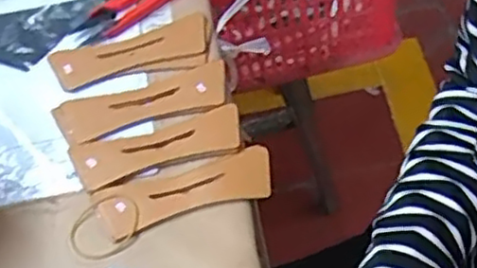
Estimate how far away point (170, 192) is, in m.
0.493
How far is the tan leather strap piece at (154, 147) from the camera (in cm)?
51.5
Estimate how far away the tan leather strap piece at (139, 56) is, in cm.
55.7
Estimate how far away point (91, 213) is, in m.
0.482
